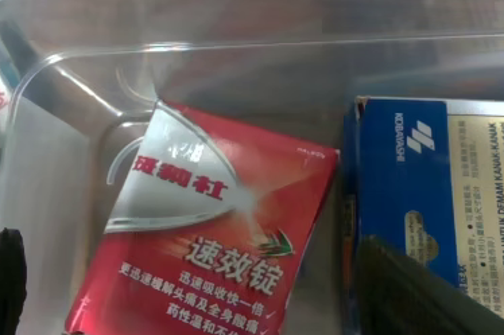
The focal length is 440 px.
Question: The blue box at (477, 205) would fall on which page of a book spread, right or left, if the image is printed as-is?
Options: right | left
Answer: right

Question: Suppose the blue box at (477, 205) gets nudged to the right in the picture; would it end up more centred?
Options: no | yes
Answer: no

